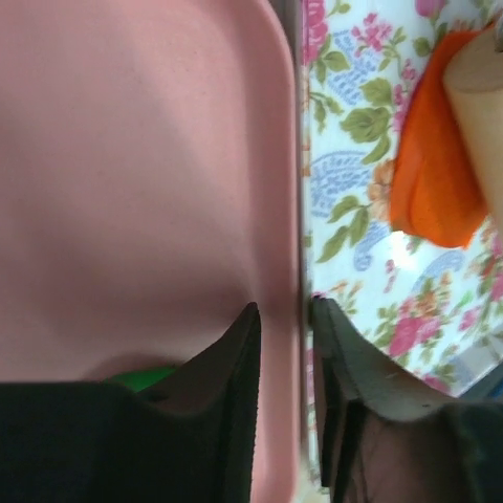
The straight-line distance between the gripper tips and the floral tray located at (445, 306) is 4.8 in.
